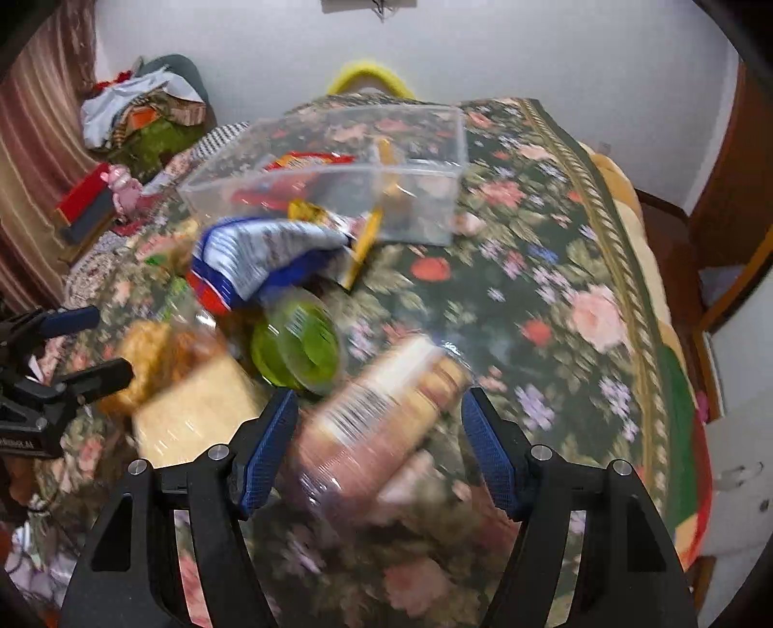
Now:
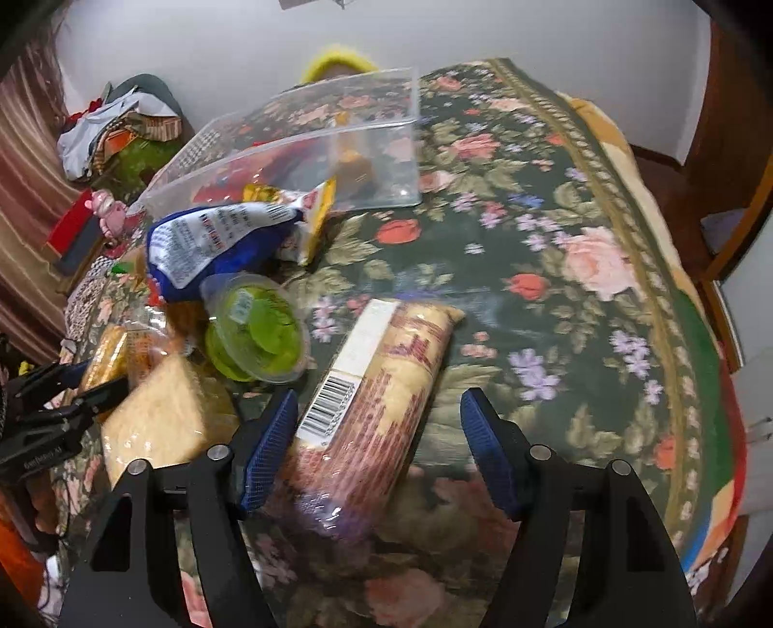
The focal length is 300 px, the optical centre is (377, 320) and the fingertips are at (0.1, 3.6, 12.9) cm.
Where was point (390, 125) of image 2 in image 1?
[438, 171]
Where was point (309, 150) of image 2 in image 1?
[354, 176]
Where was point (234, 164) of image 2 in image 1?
[282, 176]
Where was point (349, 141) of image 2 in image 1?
[397, 178]
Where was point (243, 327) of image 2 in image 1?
[297, 340]
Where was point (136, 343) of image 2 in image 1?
[179, 338]
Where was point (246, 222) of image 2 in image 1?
[303, 242]
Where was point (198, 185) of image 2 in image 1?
[238, 187]
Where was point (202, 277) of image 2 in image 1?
[259, 287]
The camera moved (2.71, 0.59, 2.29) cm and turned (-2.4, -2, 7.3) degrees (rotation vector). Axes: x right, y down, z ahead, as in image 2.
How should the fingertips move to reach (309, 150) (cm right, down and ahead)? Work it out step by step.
In image 1: (354, 176)
Lens distortion: too large to triangulate
Depth by eye ≈ 16.8 cm
Right of the camera ≈ -4.4 cm
Down from the camera ≈ -11.0 cm
Offset = (right, down, depth) − fingertips = (-4.4, -11.0, 16.8) − (0.1, 3.6, 12.9) = (-4.5, -14.6, 3.9) cm
If I closed now, would that point be between the fingertips? no
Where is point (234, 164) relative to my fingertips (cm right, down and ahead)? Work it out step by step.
In image 1: (282, 176)
Lens distortion: too large to triangulate
Depth by eye ≈ 17.6 cm
Right of the camera ≈ -10.3 cm
Down from the camera ≈ -11.2 cm
Offset = (right, down, depth) − fingertips = (-10.3, -11.2, 17.6) − (0.1, 3.6, 12.9) = (-10.4, -14.8, 4.7) cm
If I closed now, would that point be between the fingertips? no
